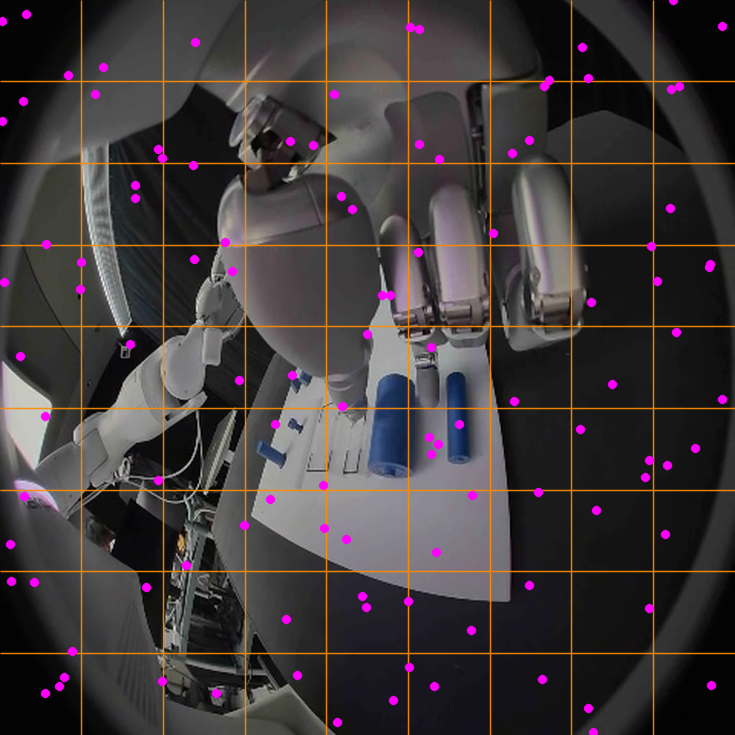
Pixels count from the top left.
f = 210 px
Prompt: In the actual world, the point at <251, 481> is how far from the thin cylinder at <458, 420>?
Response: 439 millimetres

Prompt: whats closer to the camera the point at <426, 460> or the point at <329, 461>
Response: the point at <426, 460>

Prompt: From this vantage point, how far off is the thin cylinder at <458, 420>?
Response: 121 millimetres

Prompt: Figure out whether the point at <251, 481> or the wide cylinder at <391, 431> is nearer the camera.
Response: the wide cylinder at <391, 431>

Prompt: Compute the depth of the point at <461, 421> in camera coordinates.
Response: 120 millimetres

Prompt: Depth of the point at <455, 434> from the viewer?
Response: 118 millimetres

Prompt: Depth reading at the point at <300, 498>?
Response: 220 millimetres

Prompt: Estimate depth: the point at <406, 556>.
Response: 116 millimetres

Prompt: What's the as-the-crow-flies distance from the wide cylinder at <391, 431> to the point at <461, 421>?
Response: 47 millimetres

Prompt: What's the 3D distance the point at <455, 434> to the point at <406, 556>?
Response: 75 millimetres

